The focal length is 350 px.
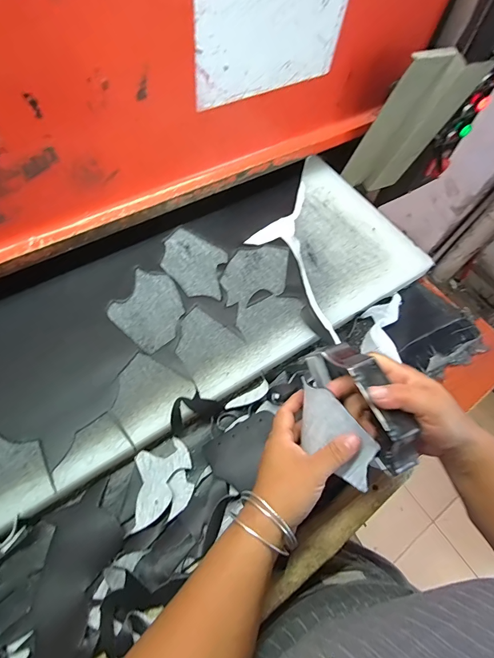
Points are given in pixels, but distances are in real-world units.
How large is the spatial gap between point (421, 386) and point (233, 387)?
0.234 metres

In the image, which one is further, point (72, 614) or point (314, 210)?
point (314, 210)

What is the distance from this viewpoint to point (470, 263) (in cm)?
189.9

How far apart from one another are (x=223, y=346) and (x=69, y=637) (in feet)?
1.139

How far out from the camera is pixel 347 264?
60.6 centimetres

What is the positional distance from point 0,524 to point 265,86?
0.641 metres

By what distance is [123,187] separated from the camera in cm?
50.2

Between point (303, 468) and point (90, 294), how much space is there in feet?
1.244

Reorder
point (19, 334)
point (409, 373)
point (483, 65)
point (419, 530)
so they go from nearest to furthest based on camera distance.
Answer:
point (409, 373) < point (19, 334) < point (483, 65) < point (419, 530)

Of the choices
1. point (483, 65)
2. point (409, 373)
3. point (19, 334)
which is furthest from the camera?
point (483, 65)

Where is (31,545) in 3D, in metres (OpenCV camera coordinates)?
(-0.238, 0.239, 0.384)

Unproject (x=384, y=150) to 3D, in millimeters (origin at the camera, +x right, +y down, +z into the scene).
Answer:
(284, -370, 729)

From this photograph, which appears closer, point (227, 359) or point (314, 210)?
point (227, 359)

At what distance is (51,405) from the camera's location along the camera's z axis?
0.435 m

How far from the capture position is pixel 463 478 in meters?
0.349

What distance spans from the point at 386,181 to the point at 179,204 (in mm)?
534

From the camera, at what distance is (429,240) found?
195.2cm

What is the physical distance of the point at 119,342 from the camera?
48.5 centimetres

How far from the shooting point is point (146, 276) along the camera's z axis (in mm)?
540

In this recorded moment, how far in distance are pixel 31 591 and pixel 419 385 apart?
0.445 meters

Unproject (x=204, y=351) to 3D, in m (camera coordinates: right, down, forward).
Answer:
(-0.060, 0.032, 0.493)

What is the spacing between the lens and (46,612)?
1.149 ft

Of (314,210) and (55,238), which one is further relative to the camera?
(314,210)
